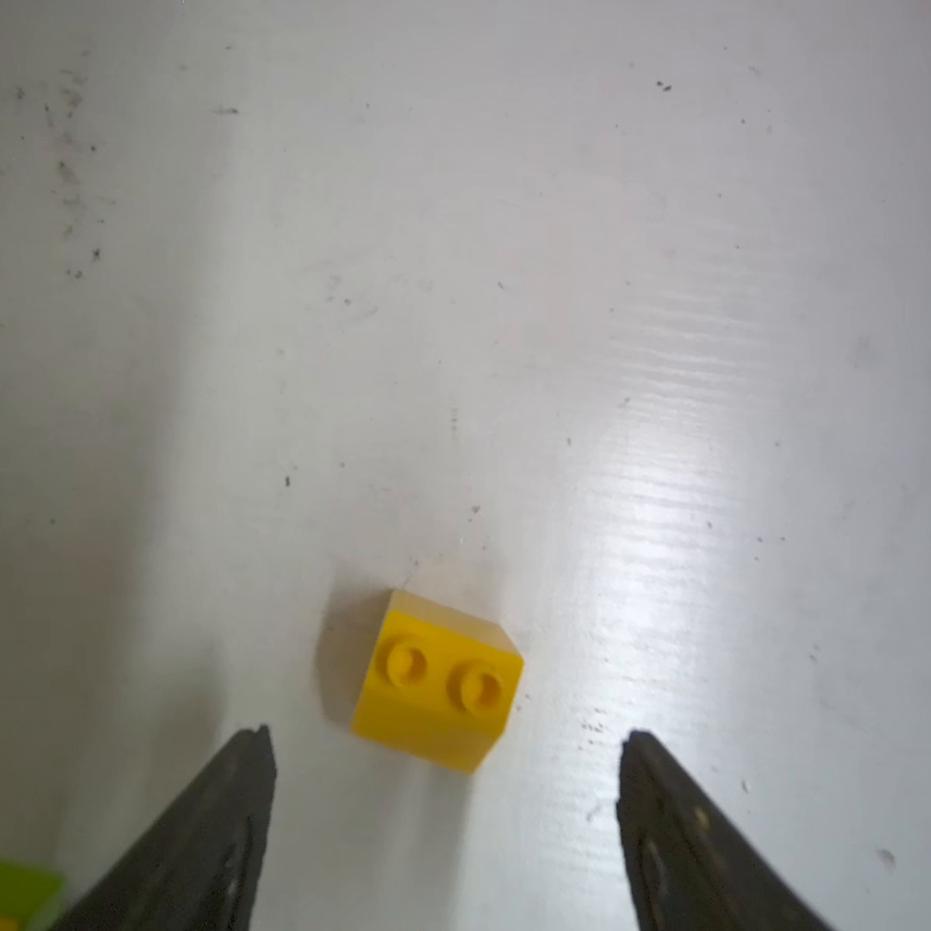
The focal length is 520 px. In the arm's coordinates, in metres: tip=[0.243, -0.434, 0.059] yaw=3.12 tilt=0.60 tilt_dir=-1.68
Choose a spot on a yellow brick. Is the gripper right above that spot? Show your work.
Yellow brick: pixel (437, 687)
Where the gripper would land: (444, 734)
Gap right in the image ≈ -0.001 m
Gap up in the image ≈ 0.009 m
Image right, in the arm's axes = (cos(yaw), sin(yaw)) = (cos(3.12), sin(3.12)) = (-1.000, 0.022)
Image up, in the arm's axes = (-sin(yaw), cos(yaw)) = (-0.022, -1.000)
Move = gap right × image right + gap up × image up = -0.001 × (-1.000, 0.022) + 0.009 × (-0.022, -1.000) = (0.001, -0.009) m
New position = tip + move = (0.243, -0.434) + (0.001, -0.009) = (0.244, -0.443) m
Distance to move = √(0.001² + (-0.009)²) = 0.009 m
Lined up (within 0.02 m)? 0.009 < 0.02, so yes
